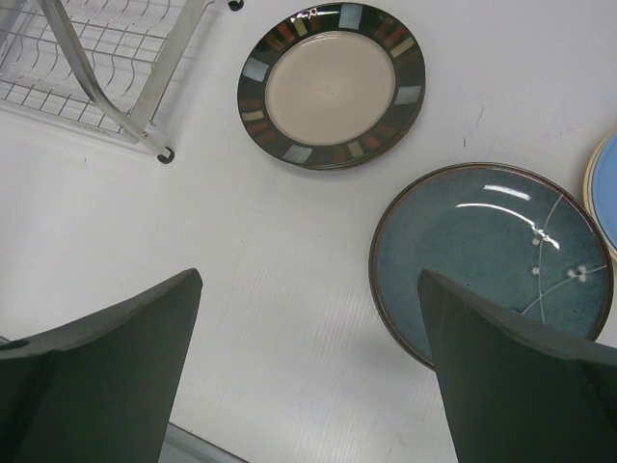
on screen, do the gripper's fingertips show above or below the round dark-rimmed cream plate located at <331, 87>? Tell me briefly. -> In the picture, the gripper's fingertips are below the round dark-rimmed cream plate located at <331, 87>.
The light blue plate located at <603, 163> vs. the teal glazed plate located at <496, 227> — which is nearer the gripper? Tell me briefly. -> Looks like the teal glazed plate.
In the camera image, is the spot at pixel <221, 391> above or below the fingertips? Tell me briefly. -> In the camera image, the spot at pixel <221, 391> is below the fingertips.
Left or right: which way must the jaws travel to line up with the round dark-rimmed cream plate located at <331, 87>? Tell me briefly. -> My answer: right.
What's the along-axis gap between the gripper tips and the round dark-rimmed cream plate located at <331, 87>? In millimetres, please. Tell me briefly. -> Still 352 millimetres.
